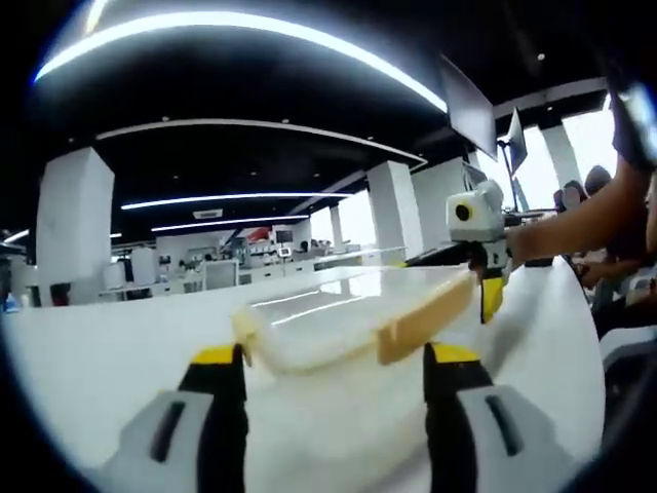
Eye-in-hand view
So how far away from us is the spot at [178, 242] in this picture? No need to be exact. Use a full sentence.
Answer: Seen from the camera, the spot at [178, 242] lies at a depth of 5.0 metres.
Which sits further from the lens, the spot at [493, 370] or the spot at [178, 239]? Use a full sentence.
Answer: When the spot at [178, 239] and the spot at [493, 370] are compared by camera distance, the farther is the spot at [178, 239].
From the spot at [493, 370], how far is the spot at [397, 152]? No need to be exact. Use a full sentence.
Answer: In the real scene, the spot at [493, 370] and the spot at [397, 152] are separated by 4.6 metres, point to point.
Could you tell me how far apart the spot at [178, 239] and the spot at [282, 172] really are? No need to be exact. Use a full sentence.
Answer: Measured point to point, the spot at [178, 239] and the spot at [282, 172] are 3.6 metres apart.
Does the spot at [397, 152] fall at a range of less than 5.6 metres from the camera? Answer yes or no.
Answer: yes
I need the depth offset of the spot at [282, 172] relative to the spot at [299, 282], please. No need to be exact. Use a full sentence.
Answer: Behind the spot at [299, 282], at a greater camera distance, sits the spot at [282, 172], by 3.5 metres.
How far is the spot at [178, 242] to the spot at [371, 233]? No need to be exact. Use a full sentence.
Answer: The straight-line distance between the spot at [178, 242] and the spot at [371, 233] is 5.3 metres.
